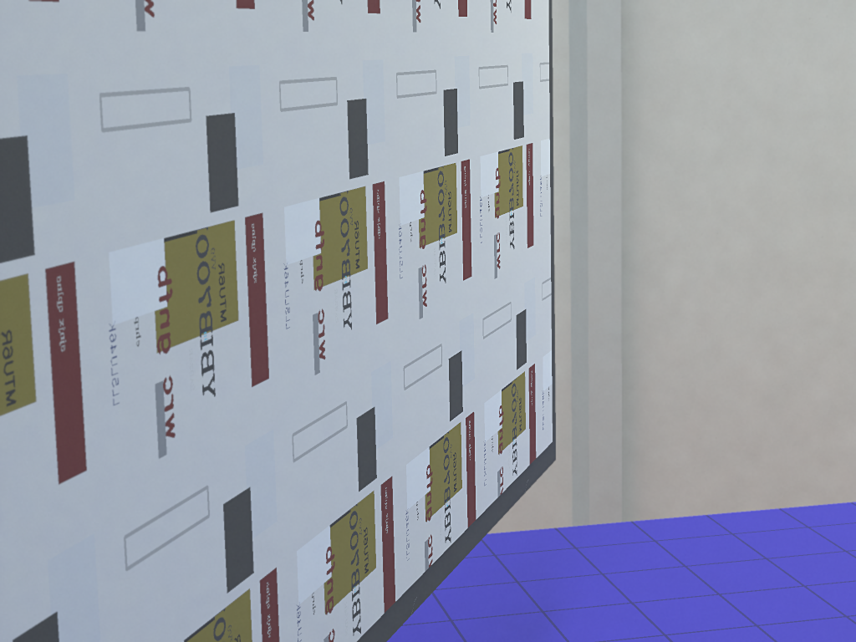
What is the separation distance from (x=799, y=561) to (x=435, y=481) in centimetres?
38.1

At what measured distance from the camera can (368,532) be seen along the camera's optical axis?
51.3 centimetres

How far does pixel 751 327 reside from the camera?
283.0 centimetres

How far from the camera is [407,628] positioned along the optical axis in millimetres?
804

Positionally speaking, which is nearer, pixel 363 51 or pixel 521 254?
pixel 363 51

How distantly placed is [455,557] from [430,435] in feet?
0.201

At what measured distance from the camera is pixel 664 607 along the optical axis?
0.826 meters

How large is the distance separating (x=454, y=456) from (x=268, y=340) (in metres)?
0.183

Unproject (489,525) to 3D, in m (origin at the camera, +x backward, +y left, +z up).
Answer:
(-0.653, -0.025, -0.083)

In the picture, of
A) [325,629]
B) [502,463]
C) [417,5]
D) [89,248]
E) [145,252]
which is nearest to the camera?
[89,248]

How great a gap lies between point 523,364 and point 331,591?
23.4 centimetres

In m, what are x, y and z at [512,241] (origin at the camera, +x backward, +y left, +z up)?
(-0.673, -0.035, 0.033)

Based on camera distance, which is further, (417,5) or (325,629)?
(417,5)

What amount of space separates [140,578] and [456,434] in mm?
249

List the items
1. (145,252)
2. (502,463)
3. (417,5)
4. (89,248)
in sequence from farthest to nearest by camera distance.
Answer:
(502,463), (417,5), (145,252), (89,248)

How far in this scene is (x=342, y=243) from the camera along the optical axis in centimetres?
48.3

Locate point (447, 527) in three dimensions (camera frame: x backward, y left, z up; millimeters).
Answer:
(-596, -7, -76)

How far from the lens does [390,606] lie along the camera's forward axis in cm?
53.6

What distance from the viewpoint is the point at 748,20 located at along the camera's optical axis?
108.14 inches

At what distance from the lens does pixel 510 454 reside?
0.680 meters

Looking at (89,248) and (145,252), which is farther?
(145,252)

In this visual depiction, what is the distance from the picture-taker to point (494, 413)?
653mm

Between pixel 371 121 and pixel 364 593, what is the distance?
0.149 metres
